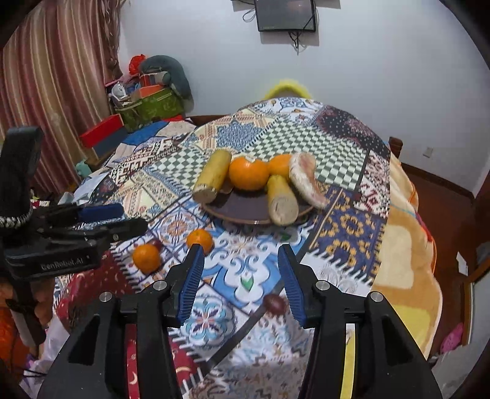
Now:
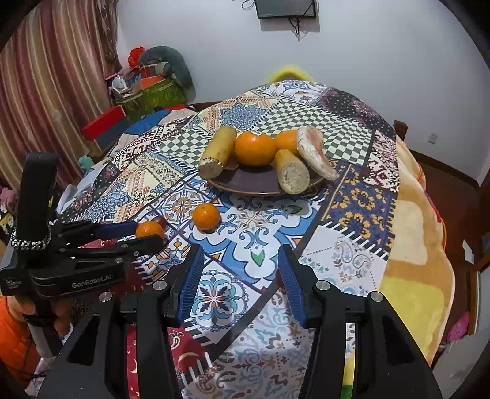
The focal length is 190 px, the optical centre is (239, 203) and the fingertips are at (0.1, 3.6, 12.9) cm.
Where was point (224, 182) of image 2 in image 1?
[217, 206]
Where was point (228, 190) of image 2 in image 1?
[220, 216]
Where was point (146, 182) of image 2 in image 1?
[143, 202]
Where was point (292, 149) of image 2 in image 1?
[284, 176]
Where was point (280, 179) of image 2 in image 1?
[271, 210]
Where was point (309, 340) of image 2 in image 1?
[292, 359]
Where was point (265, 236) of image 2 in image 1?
[255, 263]
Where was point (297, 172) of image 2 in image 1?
[286, 205]
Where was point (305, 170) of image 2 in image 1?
[294, 203]
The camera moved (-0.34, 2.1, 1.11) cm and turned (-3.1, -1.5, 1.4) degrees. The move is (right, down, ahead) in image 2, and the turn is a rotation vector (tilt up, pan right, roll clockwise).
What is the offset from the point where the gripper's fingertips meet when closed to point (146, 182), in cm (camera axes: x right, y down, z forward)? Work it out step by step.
Same point in image 1: (143, 202)
Lens distortion: too large to triangulate
Depth ≈ 30.4 cm
Right of the camera ≈ -16.2 cm
Down from the camera ≈ -3.7 cm
Offset = (right, down, depth) - fingertips = (-16.2, -3.7, 30.4) - (0.1, 3.6, 12.9) = (-16.3, -7.3, 17.5) cm
If I closed now, would that point be between the fingertips? no
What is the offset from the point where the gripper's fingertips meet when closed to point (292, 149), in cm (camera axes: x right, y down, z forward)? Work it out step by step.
Same point in image 1: (284, 176)
Lens distortion: too large to triangulate
Depth ≈ 27.6 cm
Right of the camera ≈ 8.1 cm
Down from the camera ≈ -8.2 cm
Offset = (right, down, depth) - fingertips = (8.1, -8.2, 27.6) - (0.1, 3.6, 12.9) = (8.0, -11.8, 14.7) cm
If I closed now, would that point be between the fingertips? no
